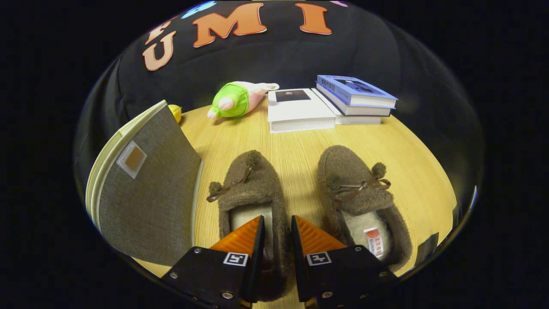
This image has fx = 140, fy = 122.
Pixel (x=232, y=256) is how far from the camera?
It's about 6.2 centimeters away.

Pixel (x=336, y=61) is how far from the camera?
It's about 47.5 centimeters away.

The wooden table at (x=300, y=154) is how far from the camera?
It's about 26.8 centimeters away.

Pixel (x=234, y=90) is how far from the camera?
It's about 32.8 centimeters away.

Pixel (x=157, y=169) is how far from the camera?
It's about 13.7 centimeters away.

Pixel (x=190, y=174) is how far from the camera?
It's about 22.2 centimeters away.

